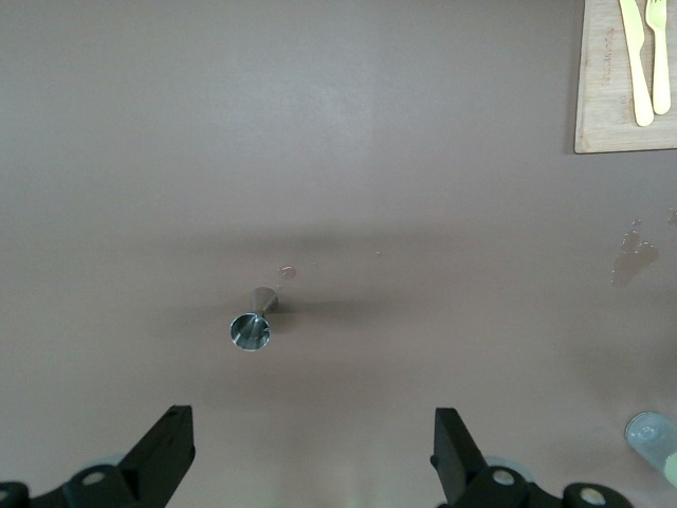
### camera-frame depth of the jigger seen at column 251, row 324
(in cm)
49.4 centimetres.

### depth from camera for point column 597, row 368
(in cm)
65.2 centimetres.

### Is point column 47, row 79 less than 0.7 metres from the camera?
Yes.

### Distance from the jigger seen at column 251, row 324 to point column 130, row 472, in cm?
38.3 centimetres.

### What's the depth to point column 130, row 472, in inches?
4.5 inches.

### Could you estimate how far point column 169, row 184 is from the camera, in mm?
549 millimetres.

